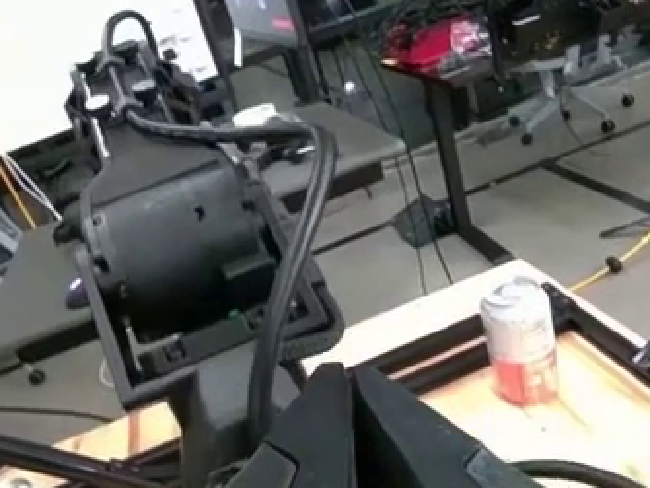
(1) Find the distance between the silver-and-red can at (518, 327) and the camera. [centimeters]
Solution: 60.6 centimeters
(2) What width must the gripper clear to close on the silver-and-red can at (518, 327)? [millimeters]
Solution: 65 millimeters
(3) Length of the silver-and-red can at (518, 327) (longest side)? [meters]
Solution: 0.130 meters
